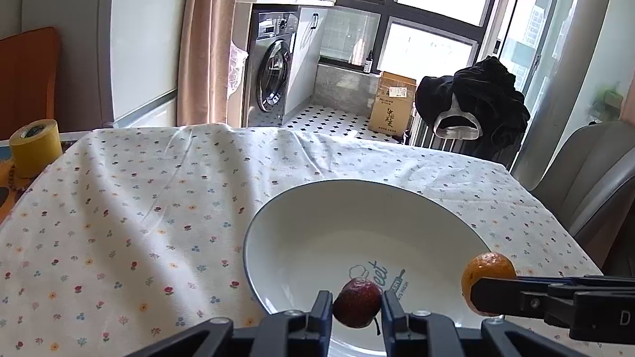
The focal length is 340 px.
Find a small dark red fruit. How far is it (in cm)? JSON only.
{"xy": [358, 303], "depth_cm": 13.3}
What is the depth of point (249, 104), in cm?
162.2
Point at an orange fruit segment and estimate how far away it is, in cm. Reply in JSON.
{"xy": [491, 264], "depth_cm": 18.7}
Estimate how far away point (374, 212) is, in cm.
32.9
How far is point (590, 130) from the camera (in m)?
1.025
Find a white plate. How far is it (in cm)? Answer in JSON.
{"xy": [317, 236], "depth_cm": 29.6}
